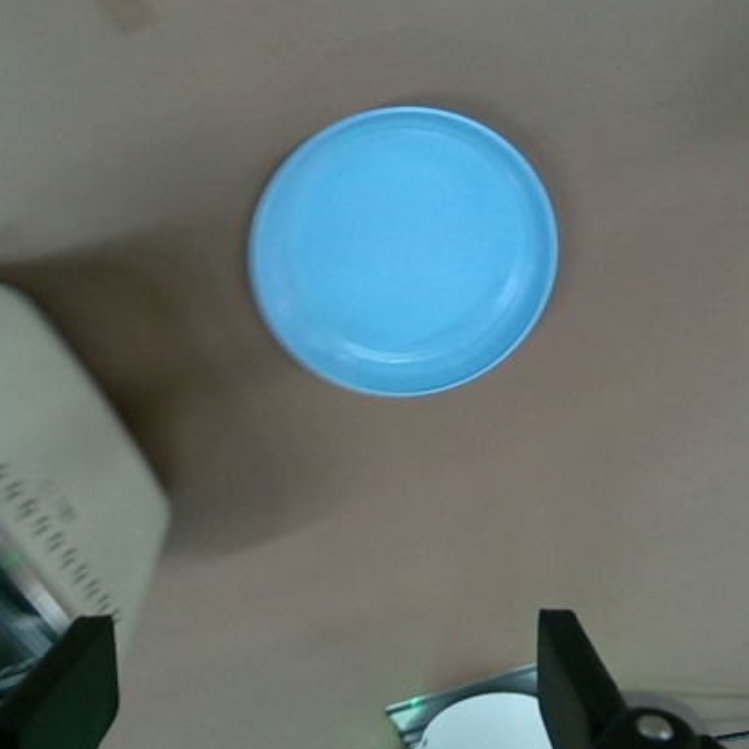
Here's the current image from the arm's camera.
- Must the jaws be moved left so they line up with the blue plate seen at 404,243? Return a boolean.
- False
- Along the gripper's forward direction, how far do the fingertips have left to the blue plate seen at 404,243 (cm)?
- Still 32 centimeters.
